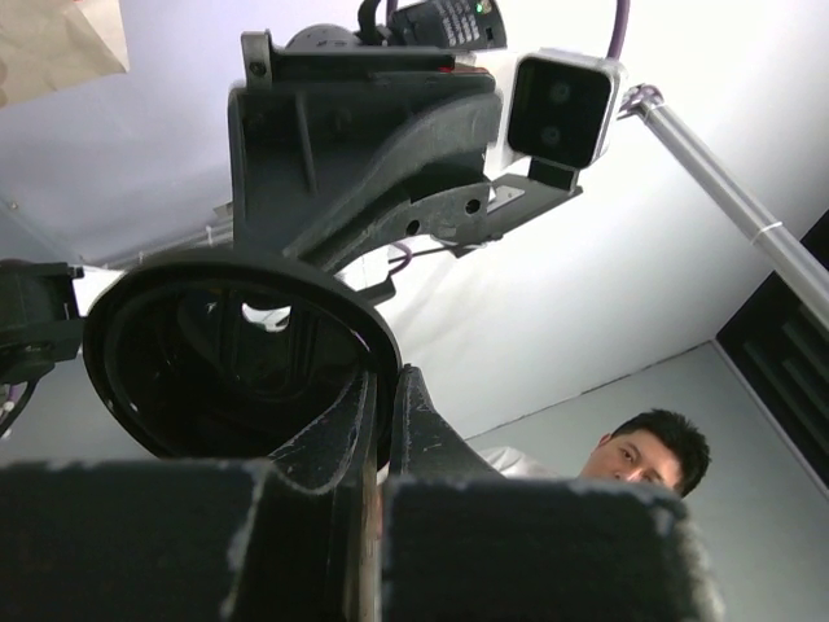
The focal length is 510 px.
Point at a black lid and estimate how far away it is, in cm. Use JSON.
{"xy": [202, 379], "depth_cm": 15.7}
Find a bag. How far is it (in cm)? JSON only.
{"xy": [58, 44], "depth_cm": 34.7}
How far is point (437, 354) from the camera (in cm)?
156.6
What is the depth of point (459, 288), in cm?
131.5
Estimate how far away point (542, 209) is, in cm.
71.0
